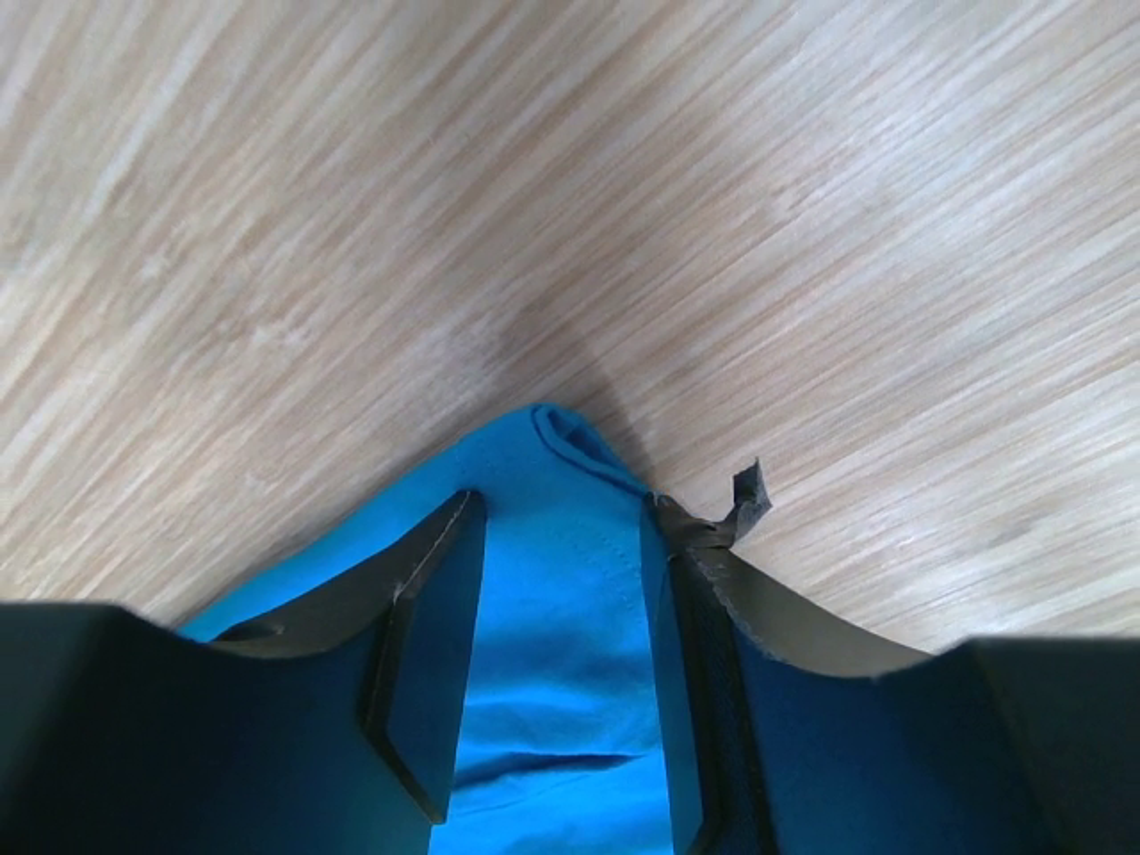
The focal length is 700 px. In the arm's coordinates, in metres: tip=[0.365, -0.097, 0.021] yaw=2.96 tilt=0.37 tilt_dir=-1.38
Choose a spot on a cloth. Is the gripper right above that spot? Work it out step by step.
Cloth: pixel (560, 765)
Spot straight below the gripper: (562, 498)
Offset right in the image ≈ -0.002 m
Offset up in the image ≈ -0.101 m
Image right, in the arm's axes = (cos(yaw), sin(yaw)) = (cos(2.96), sin(2.96)) = (-0.984, 0.181)
Image up, in the arm's axes = (-sin(yaw), cos(yaw)) = (-0.181, -0.984)
Move = offset right · image right + offset up · image up = -0.002 · (-0.984, 0.181) + (-0.101) · (-0.181, -0.984) = (0.020, 0.099) m
Target = tip + move = (0.365, -0.097) + (0.020, 0.099) = (0.385, 0.002) m
Length of the move = √(0.020² + 0.099²) = 0.101 m
Lined up (within 0.02 m)? 0.101 ≥ 0.02, so no
